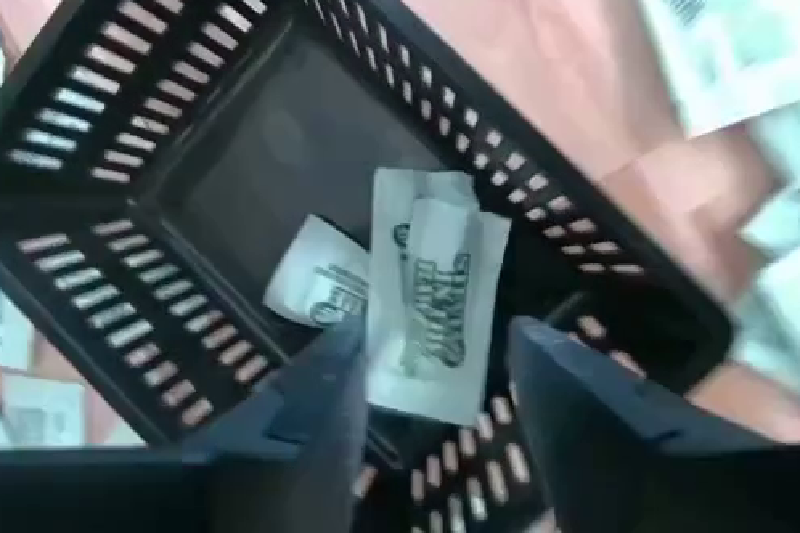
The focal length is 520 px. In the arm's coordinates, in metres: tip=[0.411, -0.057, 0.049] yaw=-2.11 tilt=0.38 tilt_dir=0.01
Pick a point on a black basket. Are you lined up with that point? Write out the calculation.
Black basket: pixel (232, 77)
Where the gripper would land: (461, 305)
Gap right in the image ≈ -0.074 m
Gap up in the image ≈ 0.069 m
Image right, in the arm's axes = (cos(yaw), sin(yaw)) = (cos(-2.11), sin(-2.11)) = (-0.513, -0.858)
Image up, in the arm's axes = (-sin(yaw), cos(yaw)) = (0.858, -0.513)
Move = gap right * image right + gap up * image up = -0.074 * (-0.513, -0.858) + 0.069 * (0.858, -0.513) = (0.097, 0.028) m
Goal = tip + move = (0.411, -0.057) + (0.097, 0.028) = (0.508, -0.029) m
Length of the move = sqrt(0.097^2 + 0.028^2) = 0.101 m
Lined up (within 0.02 m)? 0.101 >= 0.02, so no
